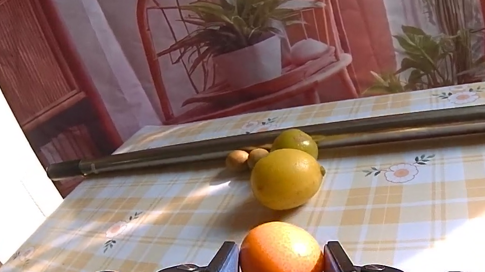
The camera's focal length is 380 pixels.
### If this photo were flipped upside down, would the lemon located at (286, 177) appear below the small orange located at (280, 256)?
yes

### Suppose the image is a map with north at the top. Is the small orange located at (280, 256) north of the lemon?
no

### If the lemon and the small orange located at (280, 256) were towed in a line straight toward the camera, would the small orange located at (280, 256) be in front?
yes

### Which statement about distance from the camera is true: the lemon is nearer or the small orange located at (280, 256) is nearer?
the small orange is nearer

